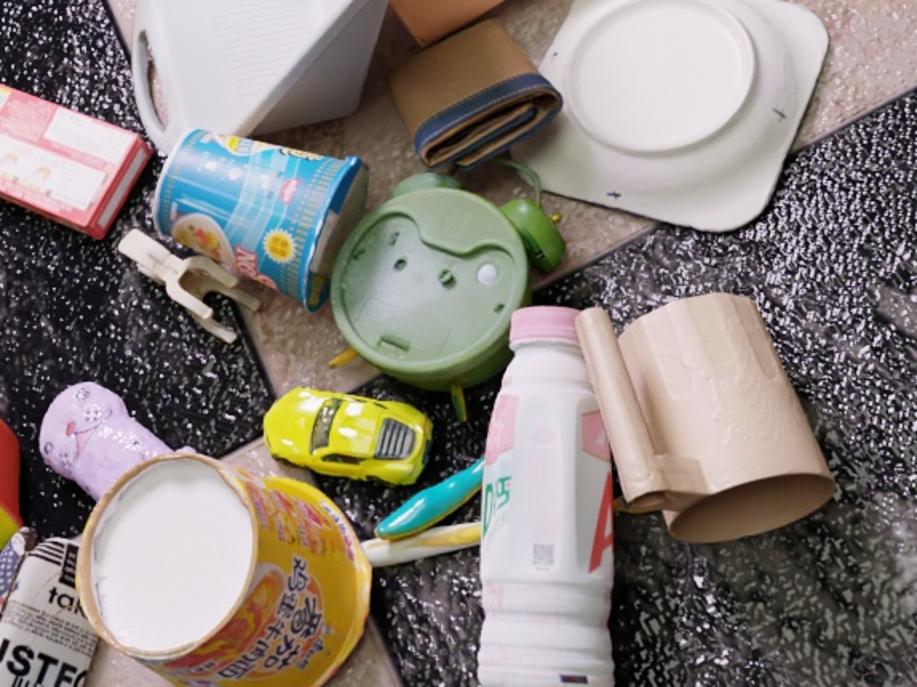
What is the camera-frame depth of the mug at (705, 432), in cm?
74.3
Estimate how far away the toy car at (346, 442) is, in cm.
85.4
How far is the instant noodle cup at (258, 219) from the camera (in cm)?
89.4
